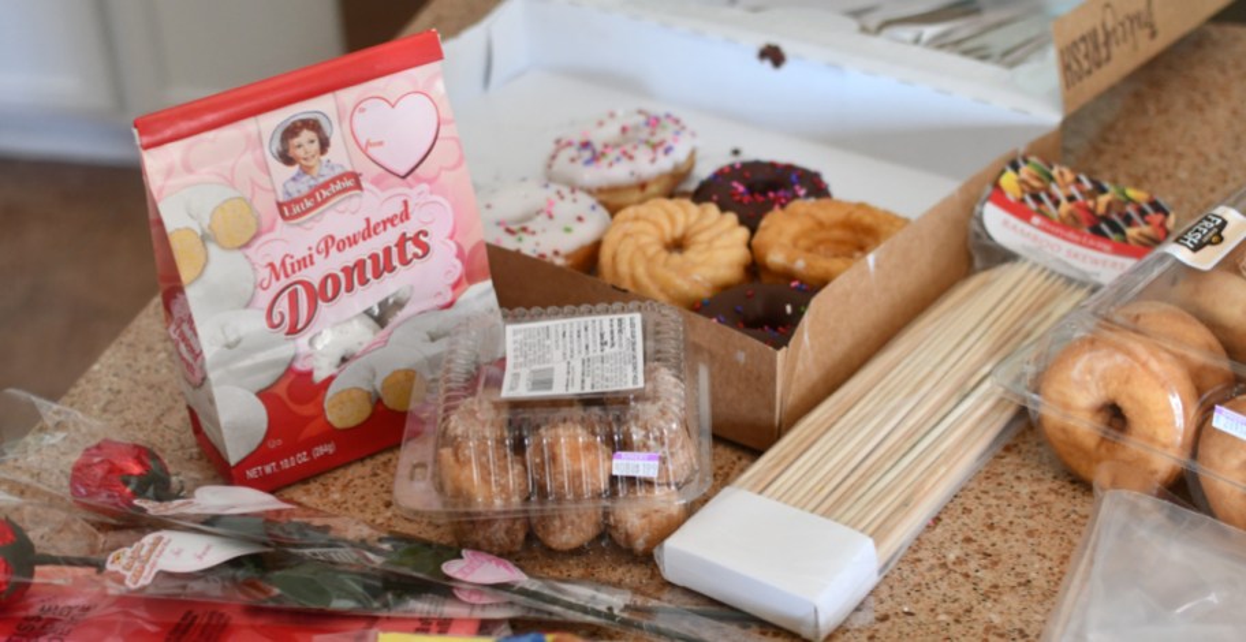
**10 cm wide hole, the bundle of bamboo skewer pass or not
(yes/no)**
yes

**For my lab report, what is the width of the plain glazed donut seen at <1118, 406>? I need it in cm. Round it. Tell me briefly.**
The estimated width of the plain glazed donut seen at <1118, 406> is 8 cm.

